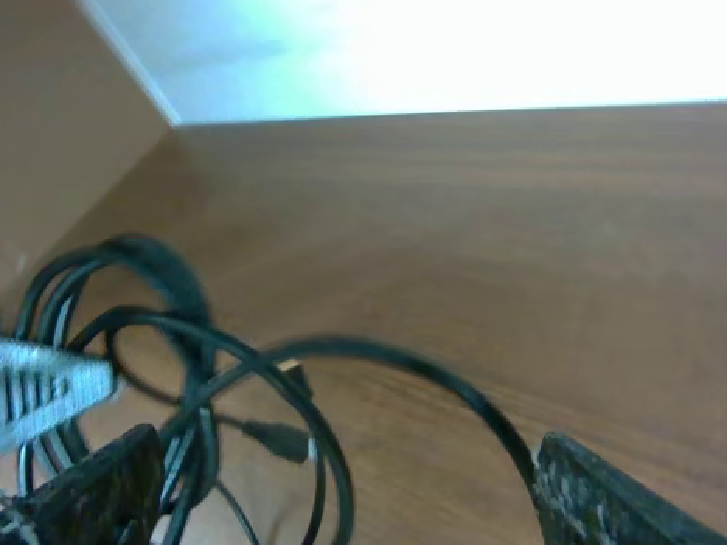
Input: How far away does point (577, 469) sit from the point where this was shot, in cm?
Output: 7.9 cm
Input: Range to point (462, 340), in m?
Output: 0.456 m
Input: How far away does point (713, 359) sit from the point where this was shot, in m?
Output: 0.365 m
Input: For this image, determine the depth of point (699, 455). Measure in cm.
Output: 32.9 cm
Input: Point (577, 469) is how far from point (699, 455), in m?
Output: 0.324 m
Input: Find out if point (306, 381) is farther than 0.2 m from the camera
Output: Yes
